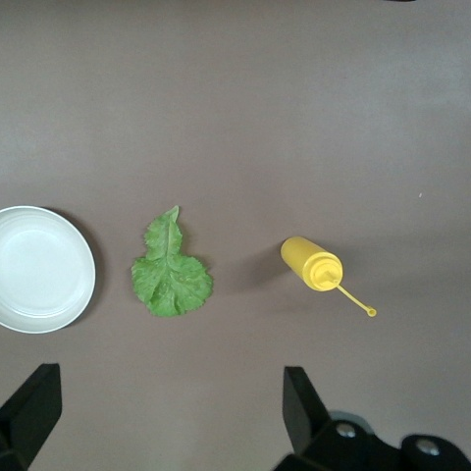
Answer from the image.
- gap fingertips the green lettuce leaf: 418 mm
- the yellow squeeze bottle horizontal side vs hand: right
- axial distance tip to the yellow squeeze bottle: 272 mm
